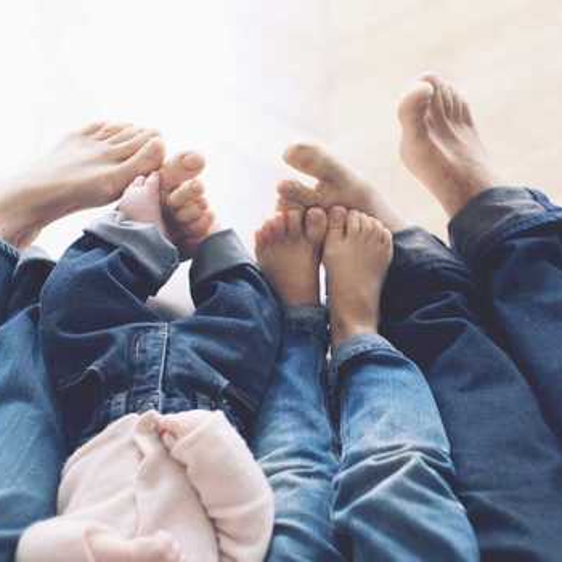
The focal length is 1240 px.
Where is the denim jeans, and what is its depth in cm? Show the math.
Position in the image: (150, 346)
Edge pixels: (40, 323), (278, 336)
Size in the image = sqrt((278 - 40)**2 + (336 - 323)**2) = 238 px
True size ~ 25.7 cm
Depth = focal length * true size / size in the image = 1240 * 25.7 / 238 = 133.9 cm
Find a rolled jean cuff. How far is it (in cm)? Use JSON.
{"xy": [509, 220], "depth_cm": 143.2}
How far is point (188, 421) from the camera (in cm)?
121.0
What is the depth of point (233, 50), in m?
1.948
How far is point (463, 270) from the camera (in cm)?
143.6
